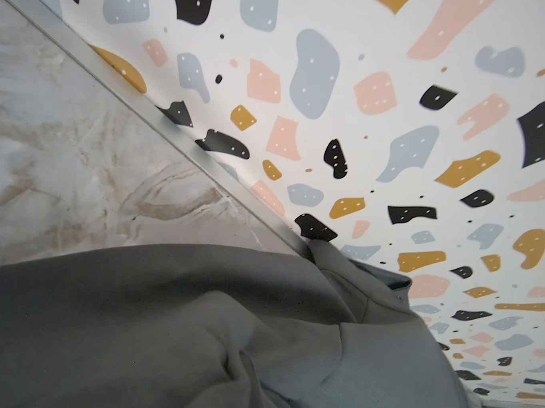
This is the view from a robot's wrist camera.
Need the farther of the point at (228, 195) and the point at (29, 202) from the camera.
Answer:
the point at (228, 195)
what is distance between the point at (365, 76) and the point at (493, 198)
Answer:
0.164m
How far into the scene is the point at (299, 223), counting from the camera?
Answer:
0.336m
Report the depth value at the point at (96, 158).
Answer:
0.166m
